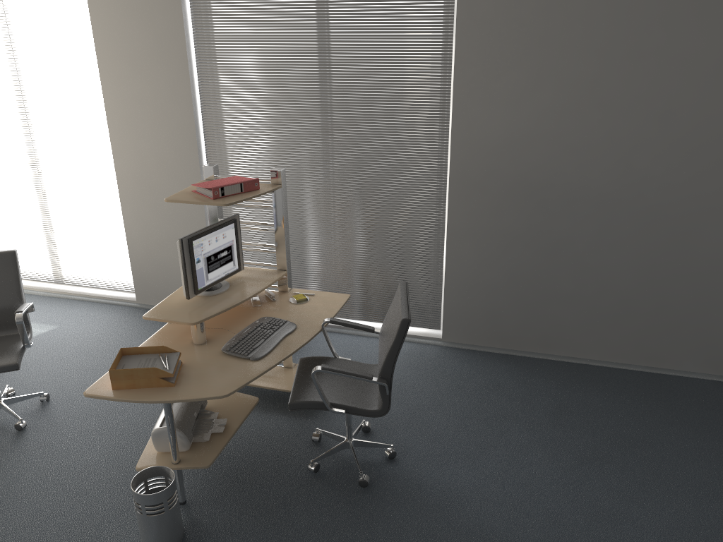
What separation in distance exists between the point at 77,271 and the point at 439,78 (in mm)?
3794

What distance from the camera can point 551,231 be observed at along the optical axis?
4.44m

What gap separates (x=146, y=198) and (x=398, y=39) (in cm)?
248

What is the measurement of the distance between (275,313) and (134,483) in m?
1.28

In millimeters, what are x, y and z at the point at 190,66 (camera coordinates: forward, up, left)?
(4744, 1549, 1297)

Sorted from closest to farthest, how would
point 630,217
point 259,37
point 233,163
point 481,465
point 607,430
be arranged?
1. point 481,465
2. point 607,430
3. point 630,217
4. point 259,37
5. point 233,163

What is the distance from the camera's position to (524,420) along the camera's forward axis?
4081mm

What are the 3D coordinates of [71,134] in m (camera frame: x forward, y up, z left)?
(5.33, 1.16, 2.47)

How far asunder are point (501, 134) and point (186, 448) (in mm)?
2834

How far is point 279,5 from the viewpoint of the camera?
175 inches

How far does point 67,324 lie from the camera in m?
5.41

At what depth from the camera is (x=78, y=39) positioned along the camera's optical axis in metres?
5.09

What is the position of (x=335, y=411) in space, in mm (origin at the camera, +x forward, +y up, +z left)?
(3319, -743, 140)

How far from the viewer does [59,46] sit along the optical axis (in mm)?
5161

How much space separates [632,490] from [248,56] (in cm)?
384

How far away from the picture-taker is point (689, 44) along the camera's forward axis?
379 cm

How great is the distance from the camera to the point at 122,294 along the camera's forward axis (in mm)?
5843

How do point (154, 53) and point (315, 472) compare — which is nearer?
point (315, 472)

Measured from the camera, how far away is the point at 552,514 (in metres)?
3.32

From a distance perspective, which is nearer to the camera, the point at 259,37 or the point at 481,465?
the point at 481,465

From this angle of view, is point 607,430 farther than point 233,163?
No

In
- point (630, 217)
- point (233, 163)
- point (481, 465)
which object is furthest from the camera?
point (233, 163)

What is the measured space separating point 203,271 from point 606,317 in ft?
9.44
